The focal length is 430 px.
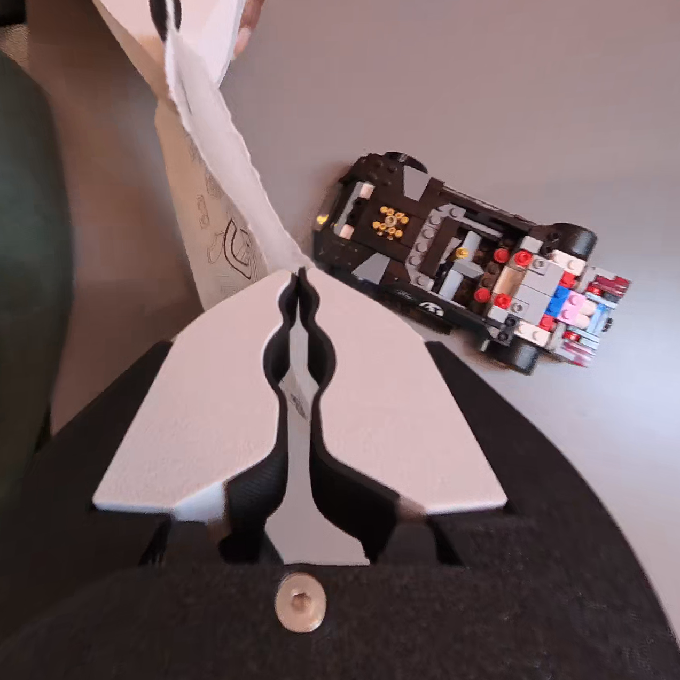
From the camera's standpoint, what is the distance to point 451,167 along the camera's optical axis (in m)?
0.252

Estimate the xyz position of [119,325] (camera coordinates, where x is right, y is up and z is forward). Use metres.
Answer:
(-0.144, 0.011, 0.266)

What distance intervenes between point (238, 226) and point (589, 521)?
13.5 cm

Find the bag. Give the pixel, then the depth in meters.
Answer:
(220, 132), 0.138 meters

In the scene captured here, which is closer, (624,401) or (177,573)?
(177,573)

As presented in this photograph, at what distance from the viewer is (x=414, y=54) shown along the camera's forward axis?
0.825 feet

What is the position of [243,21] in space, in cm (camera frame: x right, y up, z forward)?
(-4.1, 13.5, 16.6)

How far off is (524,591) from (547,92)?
0.274 metres

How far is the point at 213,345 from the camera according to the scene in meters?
0.093

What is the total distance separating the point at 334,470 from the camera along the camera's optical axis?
72 mm

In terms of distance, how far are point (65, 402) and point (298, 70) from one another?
26.1cm

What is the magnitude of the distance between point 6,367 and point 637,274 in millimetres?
362

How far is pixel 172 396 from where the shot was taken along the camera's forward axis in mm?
81

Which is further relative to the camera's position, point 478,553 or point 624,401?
point 624,401

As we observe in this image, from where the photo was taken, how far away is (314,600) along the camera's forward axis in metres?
0.054

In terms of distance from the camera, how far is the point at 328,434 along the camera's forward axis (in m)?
0.077

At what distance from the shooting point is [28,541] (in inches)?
2.28
